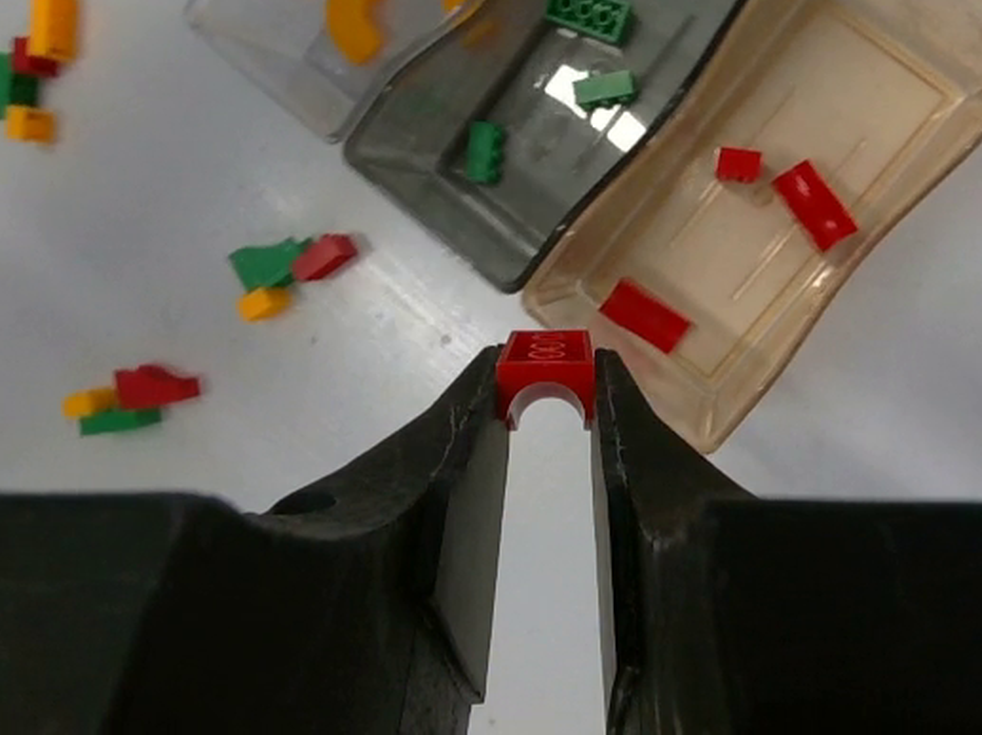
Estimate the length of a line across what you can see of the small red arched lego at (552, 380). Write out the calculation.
Real span ≈ 1.7 cm
Endpoints: (496, 380), (595, 380)
Span in pixels = 595 - 496 = 99 px
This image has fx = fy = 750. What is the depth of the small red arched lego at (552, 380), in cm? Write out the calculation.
Distance = focal length * real span / span in pixels = 750 * 1.7 / 99 = 12.9 cm
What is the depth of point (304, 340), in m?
0.34
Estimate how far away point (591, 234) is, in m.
0.28
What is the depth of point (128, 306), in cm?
35.4
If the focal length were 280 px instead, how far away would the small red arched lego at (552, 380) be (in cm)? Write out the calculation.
Distance = focal length * real span / span in pixels = 280 * 1.7 / 99 = 4.8 cm
